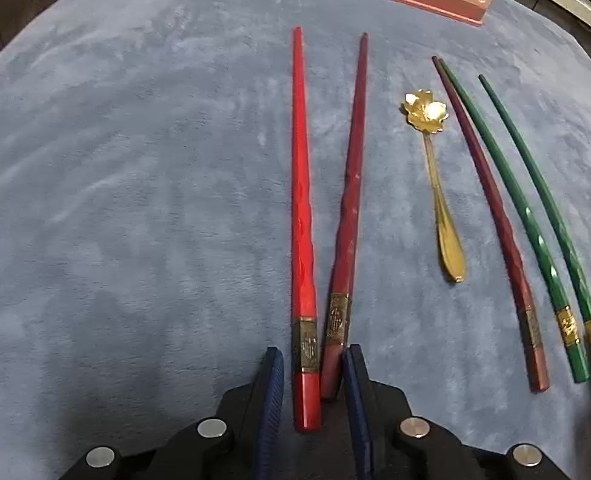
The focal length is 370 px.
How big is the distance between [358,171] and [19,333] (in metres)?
0.161

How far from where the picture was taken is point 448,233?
162 mm

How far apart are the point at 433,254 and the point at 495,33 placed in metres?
0.325

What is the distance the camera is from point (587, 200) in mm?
206

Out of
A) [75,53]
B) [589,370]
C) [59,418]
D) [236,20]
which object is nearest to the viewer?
[59,418]

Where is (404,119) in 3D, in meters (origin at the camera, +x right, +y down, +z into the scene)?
(0.062, -0.070, 0.200)

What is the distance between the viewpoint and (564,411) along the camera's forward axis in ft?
0.417

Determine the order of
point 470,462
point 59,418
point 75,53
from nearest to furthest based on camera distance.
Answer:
point 470,462
point 59,418
point 75,53

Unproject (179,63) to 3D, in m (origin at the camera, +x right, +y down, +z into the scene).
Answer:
(-0.068, -0.103, 0.194)

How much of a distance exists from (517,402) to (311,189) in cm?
13.1

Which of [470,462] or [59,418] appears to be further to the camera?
[59,418]

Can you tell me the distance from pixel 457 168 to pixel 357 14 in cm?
16.8

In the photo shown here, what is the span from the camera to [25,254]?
12.6cm

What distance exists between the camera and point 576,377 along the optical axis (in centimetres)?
13.5

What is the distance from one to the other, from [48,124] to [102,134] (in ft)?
0.125

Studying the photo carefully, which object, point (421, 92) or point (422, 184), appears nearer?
point (422, 184)

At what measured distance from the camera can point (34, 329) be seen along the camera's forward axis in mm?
113

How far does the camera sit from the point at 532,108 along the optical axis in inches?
9.79

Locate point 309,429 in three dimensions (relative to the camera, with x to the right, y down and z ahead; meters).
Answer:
(0.004, 0.063, 0.113)

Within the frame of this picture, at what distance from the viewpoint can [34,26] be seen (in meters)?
0.207

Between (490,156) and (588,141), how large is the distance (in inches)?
6.19

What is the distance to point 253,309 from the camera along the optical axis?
133 millimetres
